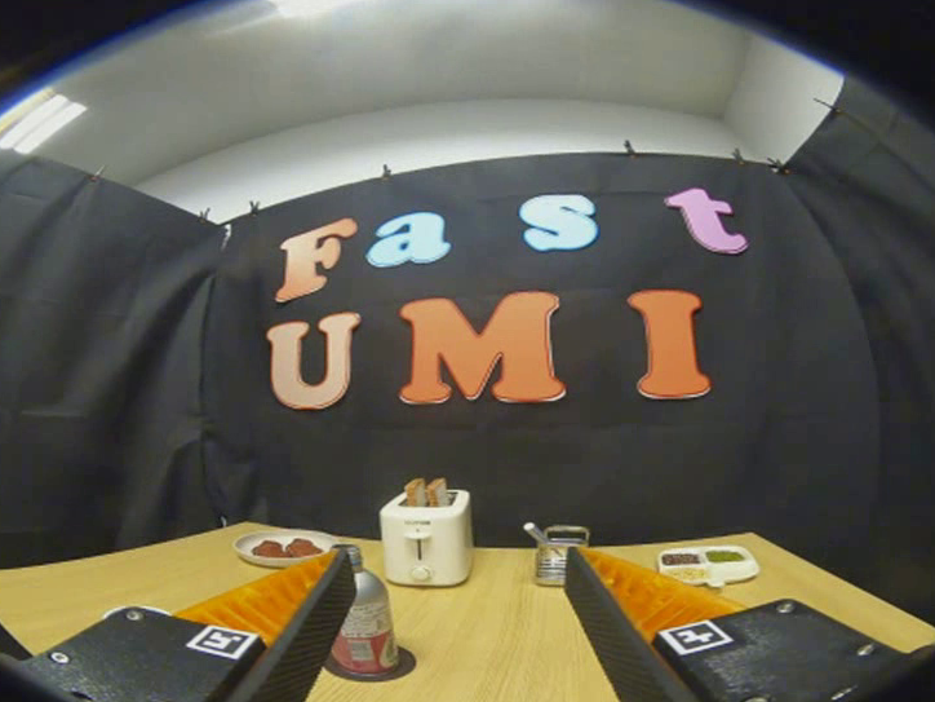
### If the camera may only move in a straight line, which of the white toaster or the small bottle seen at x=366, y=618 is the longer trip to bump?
The white toaster

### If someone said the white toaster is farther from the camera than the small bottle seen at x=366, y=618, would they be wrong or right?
Right

